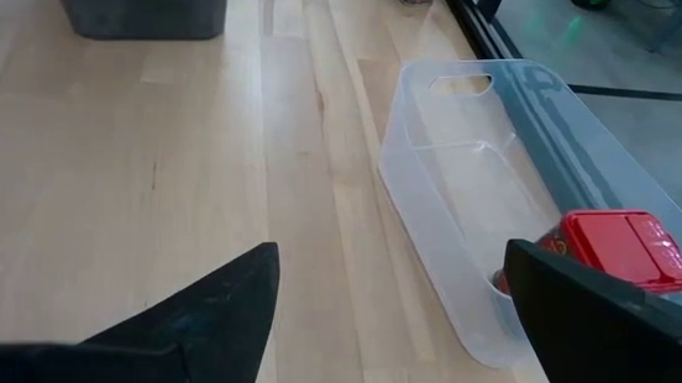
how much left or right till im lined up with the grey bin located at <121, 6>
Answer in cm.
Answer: Looks like 18.5 centimetres left.
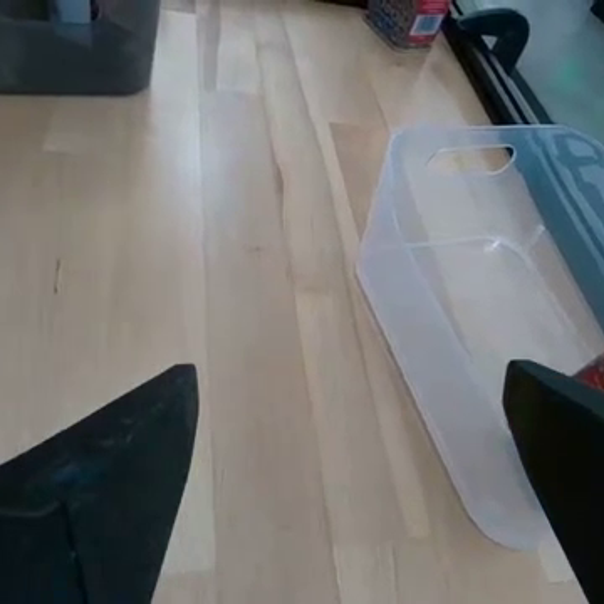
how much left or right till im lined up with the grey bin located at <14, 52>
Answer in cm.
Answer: Looks like 17.3 centimetres left.
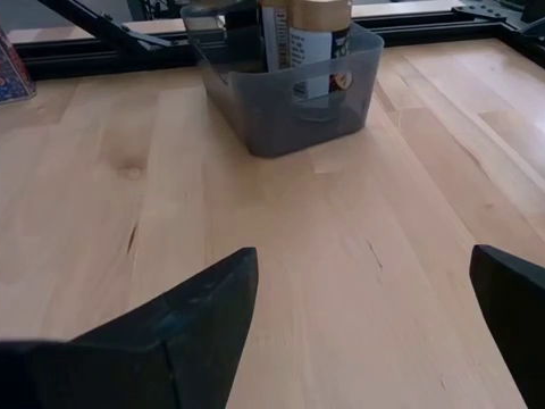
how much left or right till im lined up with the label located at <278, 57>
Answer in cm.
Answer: Looks like 5.8 centimetres left.
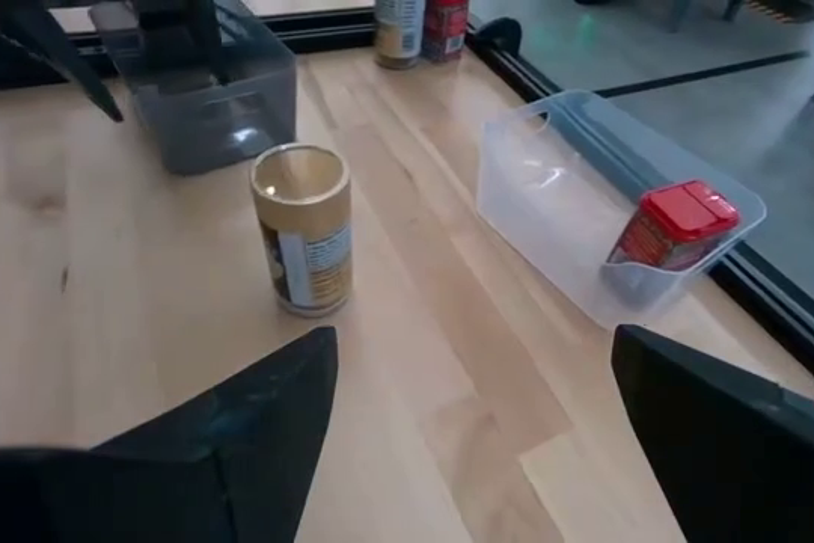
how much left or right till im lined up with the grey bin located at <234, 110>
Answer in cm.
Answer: Looks like 17.7 centimetres left.
